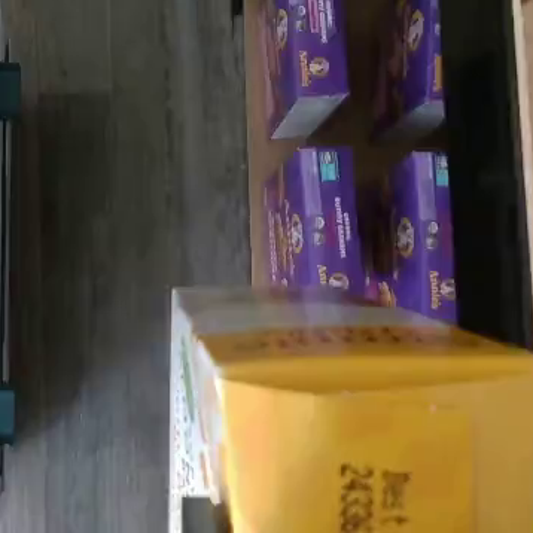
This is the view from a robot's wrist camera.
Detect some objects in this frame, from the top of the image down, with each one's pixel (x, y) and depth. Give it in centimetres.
- purple box: [314, 238]; 73.6 cm
- purple box: [423, 253]; 73.0 cm

